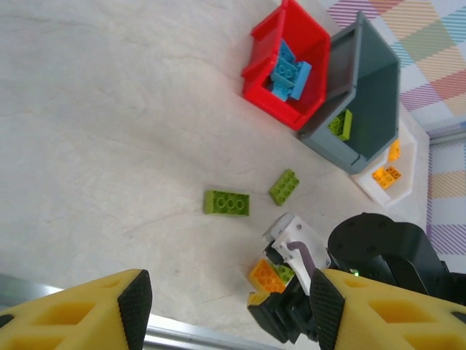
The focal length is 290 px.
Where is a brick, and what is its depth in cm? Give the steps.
Pixel: (226, 203)
Opposite edges: (203, 201), (249, 204)
Size in pixels = √((249 - 203)² + (204 - 201)²) = 46 px
True size ≈ 6.7 cm
Distance from the camera = focal length · true size / size in pixels = 290 · 6.7 / 46 = 42.2 cm
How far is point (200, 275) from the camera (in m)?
0.37
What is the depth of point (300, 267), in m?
0.30
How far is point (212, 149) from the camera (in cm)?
41.6
